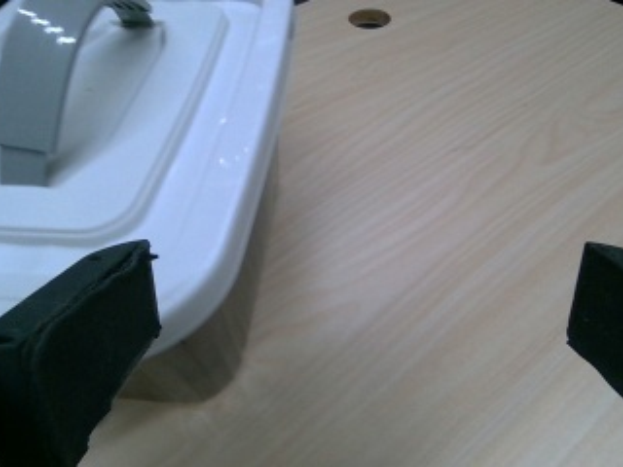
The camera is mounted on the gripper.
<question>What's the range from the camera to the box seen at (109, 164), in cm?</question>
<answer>The depth is 16.9 cm.</answer>
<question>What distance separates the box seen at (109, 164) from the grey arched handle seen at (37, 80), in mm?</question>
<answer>I'd say 37 mm.</answer>
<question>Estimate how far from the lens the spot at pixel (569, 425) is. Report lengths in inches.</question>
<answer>It's roughly 8.5 in from the lens.</answer>
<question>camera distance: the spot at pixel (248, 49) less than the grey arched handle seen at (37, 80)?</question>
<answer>no</answer>
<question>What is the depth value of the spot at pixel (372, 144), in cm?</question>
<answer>35.8 cm, roughly.</answer>
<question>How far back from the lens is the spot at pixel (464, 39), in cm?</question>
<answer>I'd say 45.5 cm.</answer>
